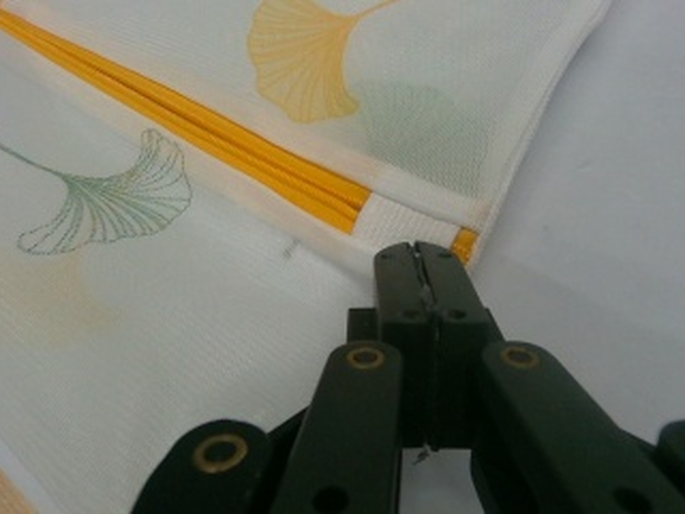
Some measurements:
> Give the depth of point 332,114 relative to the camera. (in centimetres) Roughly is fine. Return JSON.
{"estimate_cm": 13}
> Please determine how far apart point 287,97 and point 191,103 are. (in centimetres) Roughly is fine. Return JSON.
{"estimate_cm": 3}
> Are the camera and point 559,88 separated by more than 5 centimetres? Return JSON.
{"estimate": true}
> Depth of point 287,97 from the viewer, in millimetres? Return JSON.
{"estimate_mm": 138}
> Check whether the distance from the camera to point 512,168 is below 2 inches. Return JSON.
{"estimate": false}
